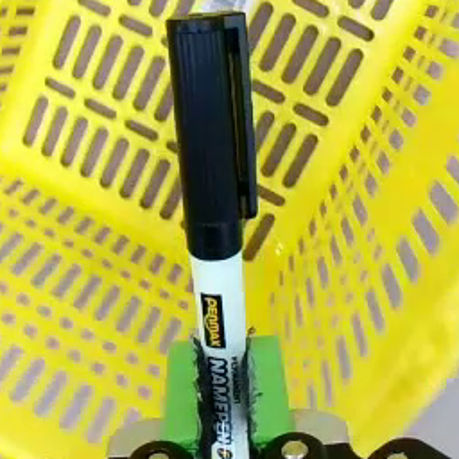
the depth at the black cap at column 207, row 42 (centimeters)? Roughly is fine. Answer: The camera is 11cm from the black cap at column 207, row 42.
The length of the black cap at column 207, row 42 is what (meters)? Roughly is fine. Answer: It's about 0.05m long.
